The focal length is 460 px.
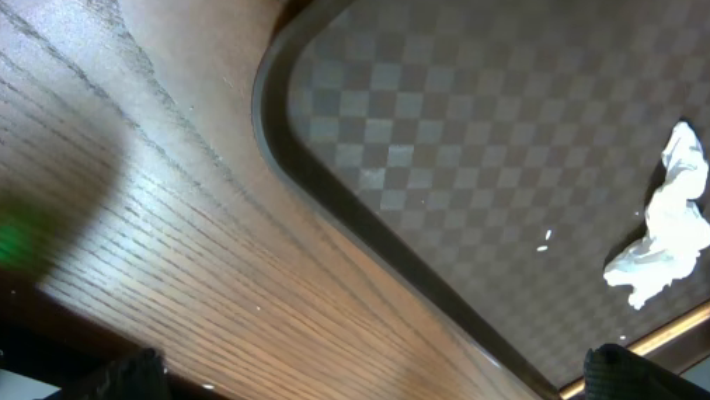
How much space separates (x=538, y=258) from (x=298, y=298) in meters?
0.148

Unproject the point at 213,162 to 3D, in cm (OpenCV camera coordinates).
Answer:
(-6.2, -1.7, 20.4)

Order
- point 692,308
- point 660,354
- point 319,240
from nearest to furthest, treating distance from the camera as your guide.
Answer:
point 319,240, point 692,308, point 660,354

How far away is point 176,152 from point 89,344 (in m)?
0.127

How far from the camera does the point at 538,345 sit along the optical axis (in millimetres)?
328

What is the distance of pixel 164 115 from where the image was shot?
0.619 feet

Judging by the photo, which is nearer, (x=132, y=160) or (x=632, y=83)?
(x=132, y=160)

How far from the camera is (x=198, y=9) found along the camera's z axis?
0.558ft

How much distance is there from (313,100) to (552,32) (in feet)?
0.362

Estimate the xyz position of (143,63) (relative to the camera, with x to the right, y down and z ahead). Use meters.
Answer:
(-0.080, -0.052, 0.177)

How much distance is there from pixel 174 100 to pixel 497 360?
0.869 feet

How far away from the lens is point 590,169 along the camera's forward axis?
247 millimetres

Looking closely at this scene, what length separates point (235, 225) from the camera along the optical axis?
223 millimetres

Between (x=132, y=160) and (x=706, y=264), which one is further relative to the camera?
(x=706, y=264)

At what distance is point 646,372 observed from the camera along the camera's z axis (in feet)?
0.241

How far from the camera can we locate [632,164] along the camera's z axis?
0.826 ft

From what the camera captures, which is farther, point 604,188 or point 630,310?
point 630,310

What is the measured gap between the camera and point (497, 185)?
0.789 feet

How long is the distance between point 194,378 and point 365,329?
0.107 meters

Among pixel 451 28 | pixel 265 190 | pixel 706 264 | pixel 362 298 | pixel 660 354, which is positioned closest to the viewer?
pixel 451 28

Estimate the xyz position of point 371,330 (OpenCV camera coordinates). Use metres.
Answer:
(0.010, 0.082, 0.283)

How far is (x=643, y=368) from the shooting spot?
0.075 metres

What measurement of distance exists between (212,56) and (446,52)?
0.096 m
